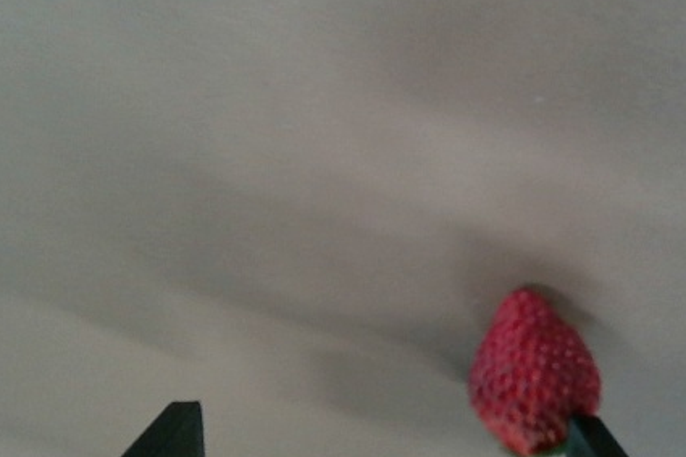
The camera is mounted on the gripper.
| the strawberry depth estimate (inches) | 6 |
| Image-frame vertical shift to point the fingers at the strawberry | up |
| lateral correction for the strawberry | right |
